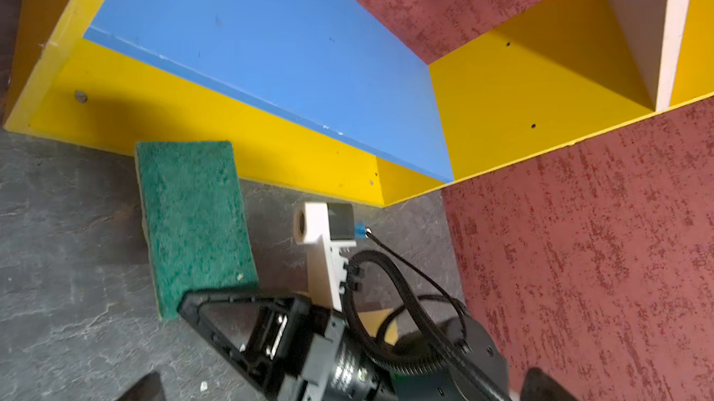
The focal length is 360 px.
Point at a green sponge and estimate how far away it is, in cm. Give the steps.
Location: (193, 206)
Edge pixels: (180, 142), (207, 288)
Apparent size = √((207 − 180)² + (288 − 142)²) = 148 px
True size ≈ 10.3 cm
Depth = focal length × true size / apparent size = 360 × 10.3 / 148 = 25.1 cm
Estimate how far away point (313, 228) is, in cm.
28.9
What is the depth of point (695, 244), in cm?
63.9
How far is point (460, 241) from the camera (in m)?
0.90
